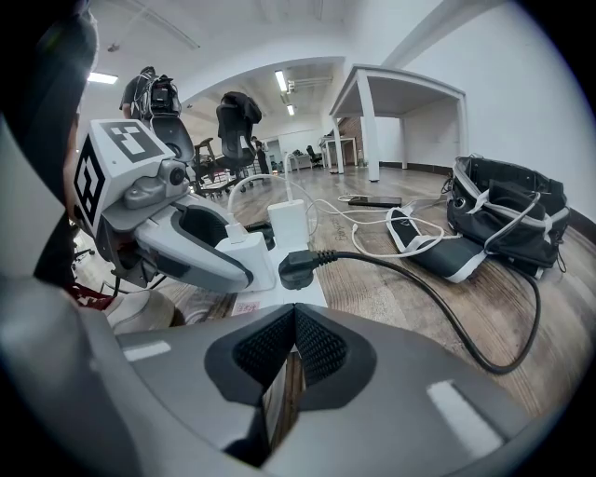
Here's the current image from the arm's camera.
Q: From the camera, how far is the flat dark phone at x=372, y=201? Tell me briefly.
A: Approximately 40.1 centimeters.
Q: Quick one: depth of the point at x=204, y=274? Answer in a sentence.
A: Its depth is about 9.0 centimeters.
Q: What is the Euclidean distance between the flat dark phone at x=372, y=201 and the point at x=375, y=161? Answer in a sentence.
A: I get 54.8 centimeters.
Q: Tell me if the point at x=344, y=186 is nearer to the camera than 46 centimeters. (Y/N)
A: N
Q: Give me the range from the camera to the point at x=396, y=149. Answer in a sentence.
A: Its depth is about 157.6 centimeters.
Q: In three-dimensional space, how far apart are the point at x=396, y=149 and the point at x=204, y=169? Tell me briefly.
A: Somewhere around 271.2 centimeters.
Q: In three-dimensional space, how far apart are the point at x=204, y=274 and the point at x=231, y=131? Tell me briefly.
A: Around 180.3 centimeters.
